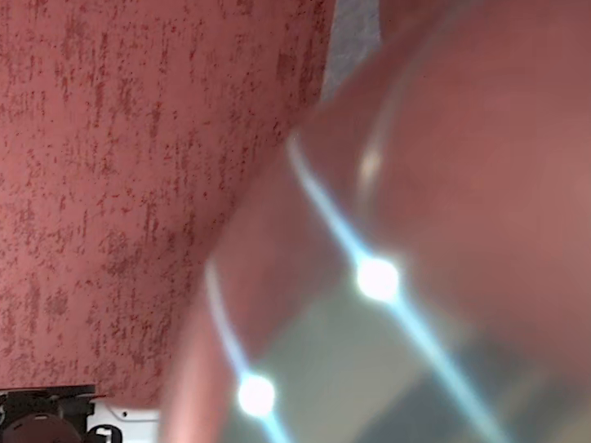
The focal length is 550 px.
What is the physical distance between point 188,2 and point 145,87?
12.0 centimetres

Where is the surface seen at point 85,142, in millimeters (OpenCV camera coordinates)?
(-294, -103, 726)

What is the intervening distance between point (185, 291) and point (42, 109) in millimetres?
331

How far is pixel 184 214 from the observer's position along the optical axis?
816mm

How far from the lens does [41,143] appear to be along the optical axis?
2.293 ft

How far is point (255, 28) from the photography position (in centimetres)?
79.8

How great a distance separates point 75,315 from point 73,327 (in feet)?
0.061

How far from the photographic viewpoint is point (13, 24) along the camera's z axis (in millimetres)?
651

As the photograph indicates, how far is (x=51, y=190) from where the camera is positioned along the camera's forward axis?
71.9 cm

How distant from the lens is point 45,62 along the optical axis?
68.0cm

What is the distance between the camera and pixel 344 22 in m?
0.759

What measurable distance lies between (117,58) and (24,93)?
0.132 meters

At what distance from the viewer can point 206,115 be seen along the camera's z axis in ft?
2.615

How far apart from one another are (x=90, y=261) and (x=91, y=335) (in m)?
0.112

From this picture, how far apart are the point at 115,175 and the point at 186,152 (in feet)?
0.357

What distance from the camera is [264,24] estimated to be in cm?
80.3

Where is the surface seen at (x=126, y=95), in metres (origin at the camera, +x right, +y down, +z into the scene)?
(-0.238, -0.163, 0.737)

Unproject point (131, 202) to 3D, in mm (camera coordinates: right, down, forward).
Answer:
(-244, -26, 775)
